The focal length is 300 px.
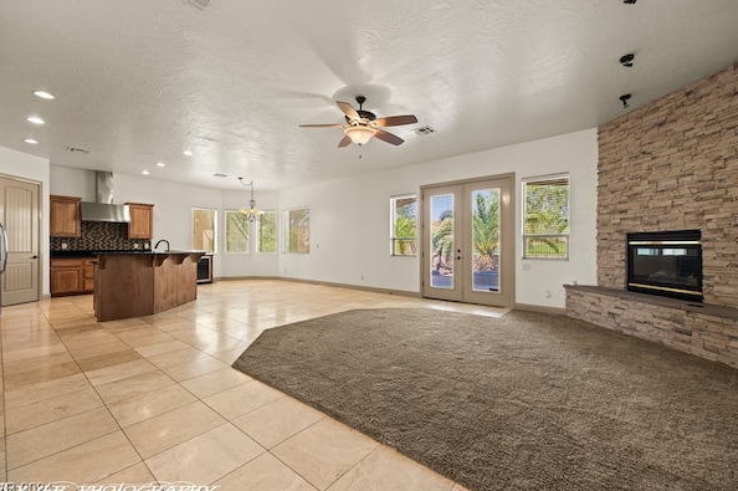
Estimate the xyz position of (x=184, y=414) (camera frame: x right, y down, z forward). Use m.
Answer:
(-1.30, 1.19, 2.24)

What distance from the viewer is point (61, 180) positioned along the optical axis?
7472 mm

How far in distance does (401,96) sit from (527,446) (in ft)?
12.0

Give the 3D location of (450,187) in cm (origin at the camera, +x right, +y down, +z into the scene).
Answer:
(180, -129, 659)

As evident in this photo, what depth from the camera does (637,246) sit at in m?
4.25

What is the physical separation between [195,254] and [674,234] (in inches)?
315

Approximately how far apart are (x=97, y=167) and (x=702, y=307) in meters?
11.3

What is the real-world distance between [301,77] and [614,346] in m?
4.76

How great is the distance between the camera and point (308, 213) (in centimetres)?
974

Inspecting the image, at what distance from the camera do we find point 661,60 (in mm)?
2980

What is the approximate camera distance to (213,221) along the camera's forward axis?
10277mm

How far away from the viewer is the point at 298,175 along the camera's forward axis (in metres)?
8.30

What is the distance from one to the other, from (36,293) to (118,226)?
2278 mm

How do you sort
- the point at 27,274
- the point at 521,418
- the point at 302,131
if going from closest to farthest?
the point at 521,418, the point at 302,131, the point at 27,274

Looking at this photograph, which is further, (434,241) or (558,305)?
(434,241)

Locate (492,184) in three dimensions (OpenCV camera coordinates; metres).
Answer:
(2.49, -1.23, 5.98)

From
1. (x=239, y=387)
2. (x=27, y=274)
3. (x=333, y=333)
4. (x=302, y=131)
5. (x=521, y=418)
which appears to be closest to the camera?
(x=521, y=418)

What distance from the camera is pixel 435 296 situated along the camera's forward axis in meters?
6.84

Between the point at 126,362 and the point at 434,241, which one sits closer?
the point at 126,362

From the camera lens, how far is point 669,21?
242cm

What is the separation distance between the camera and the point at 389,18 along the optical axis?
2.43m

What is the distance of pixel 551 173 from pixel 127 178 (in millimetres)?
10232
